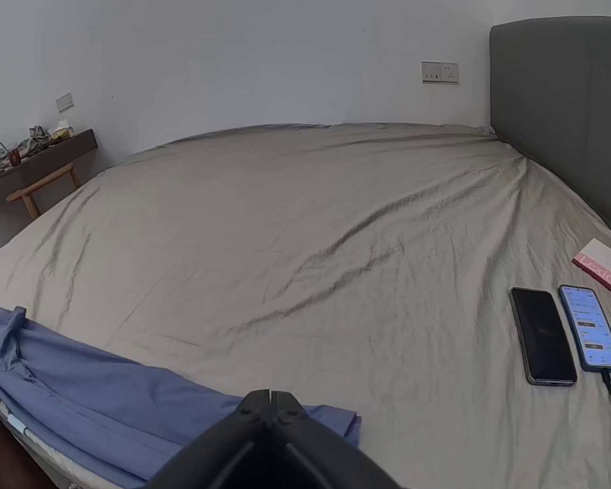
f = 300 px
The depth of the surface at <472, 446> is 22 cm.
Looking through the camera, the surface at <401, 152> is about 93 cm away.
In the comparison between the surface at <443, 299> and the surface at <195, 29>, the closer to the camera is the surface at <443, 299>.
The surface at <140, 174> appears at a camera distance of 111 cm.
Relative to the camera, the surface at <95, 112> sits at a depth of 146 cm.
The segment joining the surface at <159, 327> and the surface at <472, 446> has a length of 42 cm.
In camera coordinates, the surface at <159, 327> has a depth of 39 cm.
